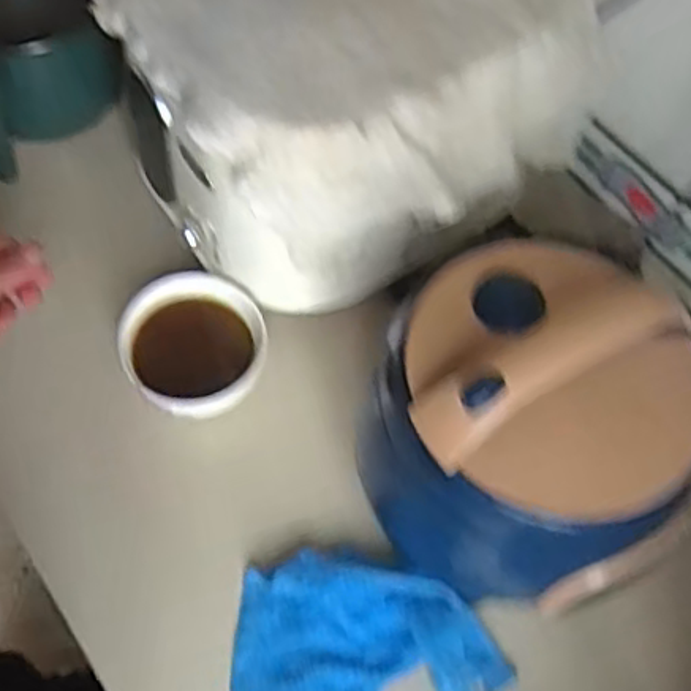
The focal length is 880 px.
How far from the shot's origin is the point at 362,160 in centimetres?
56.0

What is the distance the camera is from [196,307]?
679mm

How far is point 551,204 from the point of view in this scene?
813 millimetres

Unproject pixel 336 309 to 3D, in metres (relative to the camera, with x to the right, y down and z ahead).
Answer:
(-0.008, -0.029, 0.706)

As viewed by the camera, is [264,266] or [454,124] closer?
[454,124]

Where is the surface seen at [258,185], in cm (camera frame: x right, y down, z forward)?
(-5.7, -10.5, 57.5)

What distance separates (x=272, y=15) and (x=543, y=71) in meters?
0.19

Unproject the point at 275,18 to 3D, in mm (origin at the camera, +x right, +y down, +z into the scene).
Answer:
(-47, -221, 591)

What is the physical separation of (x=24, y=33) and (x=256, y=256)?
0.846ft

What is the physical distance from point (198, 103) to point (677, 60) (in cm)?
36.6

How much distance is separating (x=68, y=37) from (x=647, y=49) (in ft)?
1.46

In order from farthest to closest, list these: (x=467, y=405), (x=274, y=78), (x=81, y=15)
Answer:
(x=81, y=15) > (x=274, y=78) > (x=467, y=405)

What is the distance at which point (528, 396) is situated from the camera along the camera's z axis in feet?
1.56

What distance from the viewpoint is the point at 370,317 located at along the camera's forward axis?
69.2cm

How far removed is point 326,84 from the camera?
1.860 ft

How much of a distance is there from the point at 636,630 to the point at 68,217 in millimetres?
567

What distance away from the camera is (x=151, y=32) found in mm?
591

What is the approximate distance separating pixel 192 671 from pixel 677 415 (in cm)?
37.7

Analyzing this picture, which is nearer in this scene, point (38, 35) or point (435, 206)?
point (435, 206)

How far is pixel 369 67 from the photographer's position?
1.877ft

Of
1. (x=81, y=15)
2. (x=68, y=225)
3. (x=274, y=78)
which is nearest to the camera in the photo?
(x=274, y=78)

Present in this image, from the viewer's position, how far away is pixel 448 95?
0.57 metres

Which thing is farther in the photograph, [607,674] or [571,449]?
[607,674]
